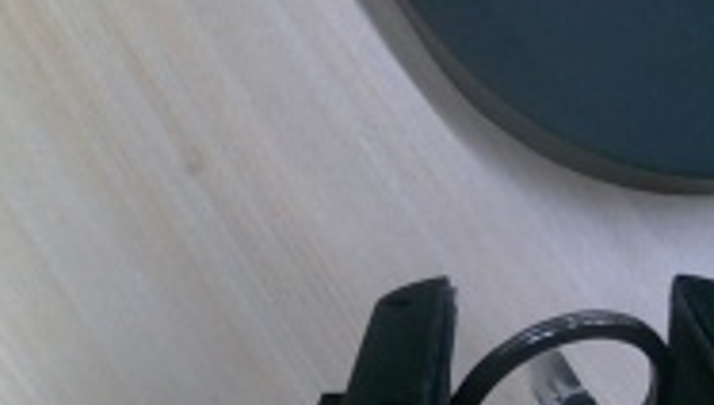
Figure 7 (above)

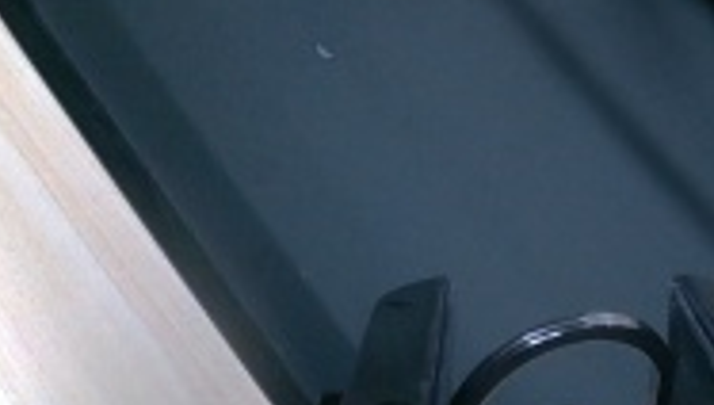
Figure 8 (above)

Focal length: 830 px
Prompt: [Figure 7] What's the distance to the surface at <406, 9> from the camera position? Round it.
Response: Maybe 20 cm.

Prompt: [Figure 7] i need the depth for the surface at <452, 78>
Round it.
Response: Its depth is about 19 cm.

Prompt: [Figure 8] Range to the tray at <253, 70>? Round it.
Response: 24 cm or so.

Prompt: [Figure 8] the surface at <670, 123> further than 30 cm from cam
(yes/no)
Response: No.

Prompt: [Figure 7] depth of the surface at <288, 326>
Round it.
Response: The depth is 20 cm.

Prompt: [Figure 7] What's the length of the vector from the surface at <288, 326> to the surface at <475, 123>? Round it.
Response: Looks like 6 cm.

